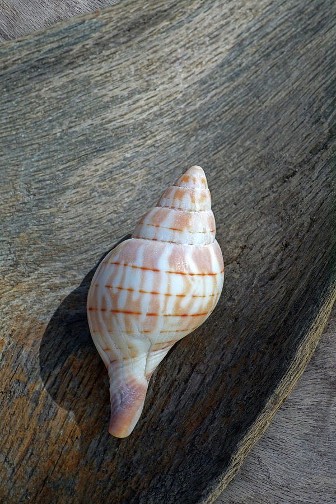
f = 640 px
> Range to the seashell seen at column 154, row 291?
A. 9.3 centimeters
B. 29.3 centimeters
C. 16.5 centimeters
C. 16.5 centimeters
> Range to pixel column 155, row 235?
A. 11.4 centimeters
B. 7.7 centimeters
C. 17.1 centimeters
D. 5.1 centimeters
C. 17.1 centimeters
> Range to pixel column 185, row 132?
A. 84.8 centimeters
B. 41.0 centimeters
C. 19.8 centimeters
C. 19.8 centimeters
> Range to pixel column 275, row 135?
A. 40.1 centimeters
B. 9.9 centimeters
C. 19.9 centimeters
C. 19.9 centimeters
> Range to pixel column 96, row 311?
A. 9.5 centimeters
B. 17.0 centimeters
B. 17.0 centimeters
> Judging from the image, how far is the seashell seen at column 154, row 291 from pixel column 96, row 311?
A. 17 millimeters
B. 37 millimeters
A. 17 millimeters
